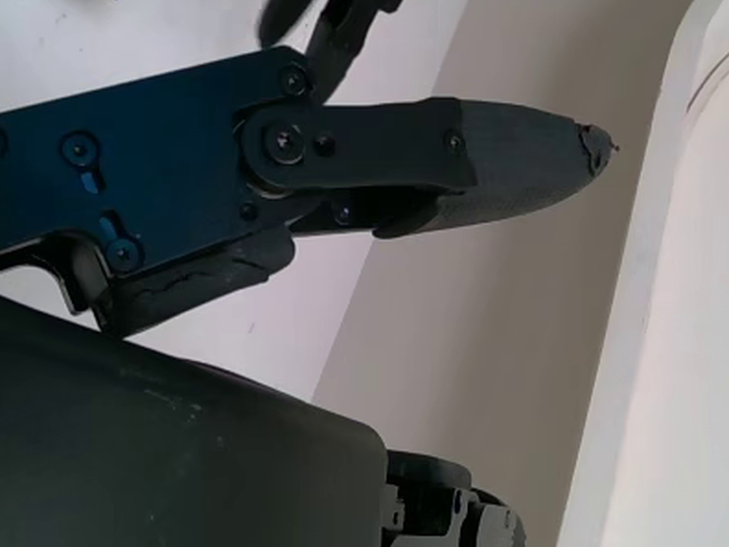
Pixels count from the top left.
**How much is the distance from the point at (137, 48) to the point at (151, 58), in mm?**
~14 mm

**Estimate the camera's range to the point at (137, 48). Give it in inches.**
~14.0 in

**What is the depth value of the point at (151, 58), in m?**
~0.370 m

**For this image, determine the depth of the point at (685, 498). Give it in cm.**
~69.6 cm

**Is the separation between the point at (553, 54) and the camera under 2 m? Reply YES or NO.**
YES

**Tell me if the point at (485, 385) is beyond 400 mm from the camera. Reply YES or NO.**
YES

